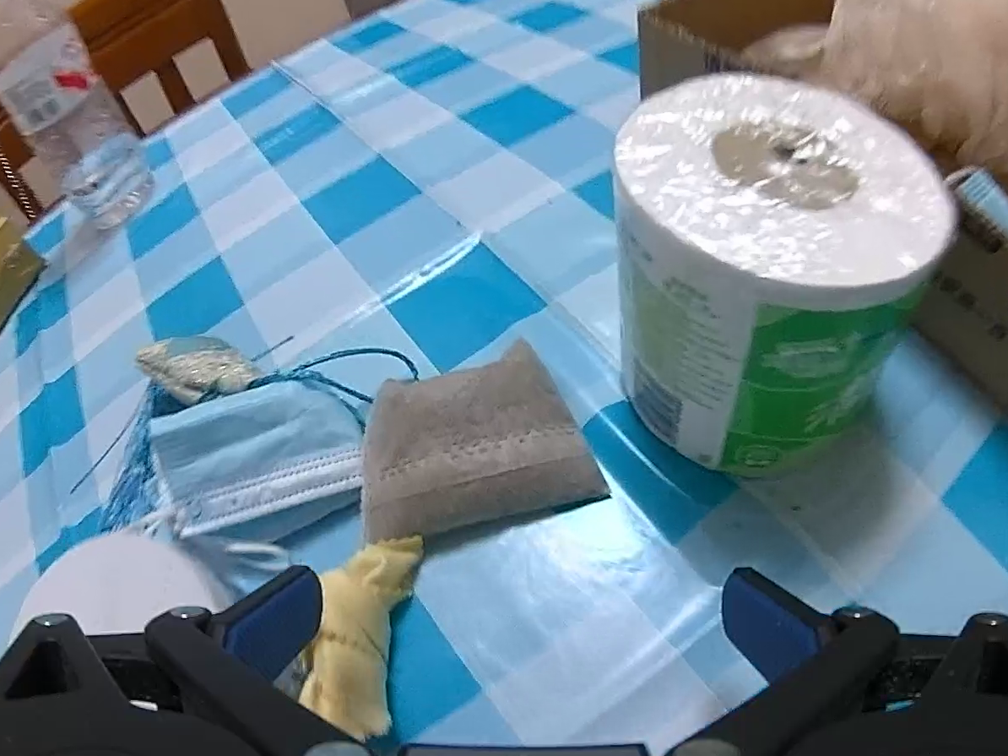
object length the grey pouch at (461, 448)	8 cm
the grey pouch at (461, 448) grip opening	5 cm
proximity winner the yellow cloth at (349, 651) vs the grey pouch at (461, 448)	the yellow cloth
